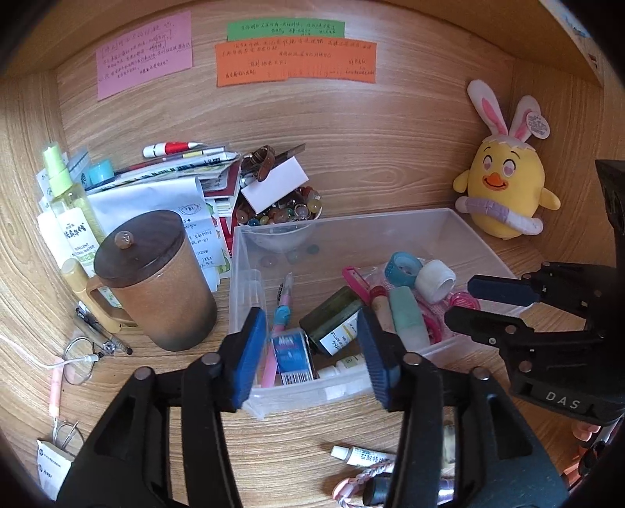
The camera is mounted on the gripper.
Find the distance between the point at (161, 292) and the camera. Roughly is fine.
15 cm
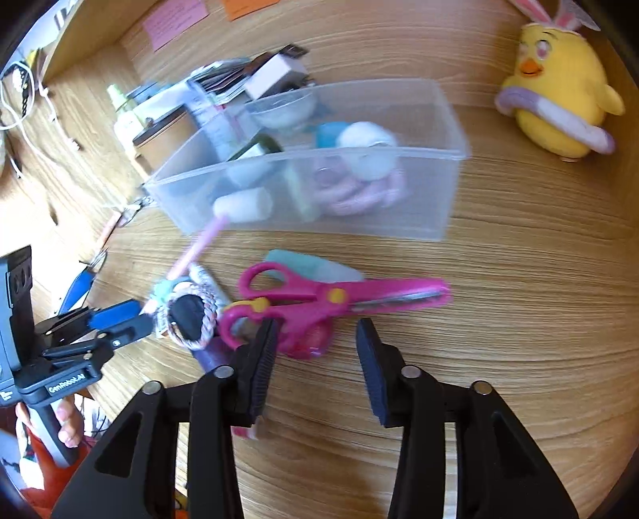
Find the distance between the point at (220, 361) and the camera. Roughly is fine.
13 cm
